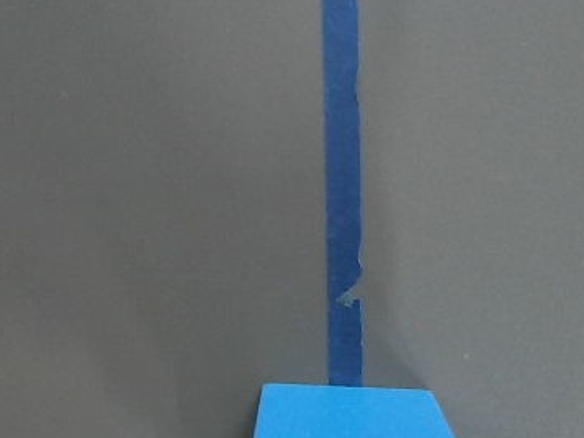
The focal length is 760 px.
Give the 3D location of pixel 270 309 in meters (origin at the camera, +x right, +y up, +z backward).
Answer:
(-0.006, -0.025, -0.215)

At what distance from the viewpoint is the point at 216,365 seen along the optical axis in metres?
0.217

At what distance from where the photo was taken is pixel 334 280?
0.700 feet

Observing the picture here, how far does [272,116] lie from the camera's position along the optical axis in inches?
8.21

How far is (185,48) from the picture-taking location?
0.207m

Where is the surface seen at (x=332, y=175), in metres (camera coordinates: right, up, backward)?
(0.011, 0.012, -0.210)

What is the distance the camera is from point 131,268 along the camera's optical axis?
0.215 meters

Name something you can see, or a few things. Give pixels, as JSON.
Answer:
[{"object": "blue block", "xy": [347, 415]}]

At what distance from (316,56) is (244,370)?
9.0 centimetres

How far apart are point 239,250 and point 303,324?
2.7cm

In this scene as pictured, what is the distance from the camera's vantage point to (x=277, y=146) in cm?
20.9

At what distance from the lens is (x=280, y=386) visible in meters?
0.216

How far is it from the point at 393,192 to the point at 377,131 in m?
0.017

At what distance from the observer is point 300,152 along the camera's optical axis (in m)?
0.209

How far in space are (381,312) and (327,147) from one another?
1.92 inches
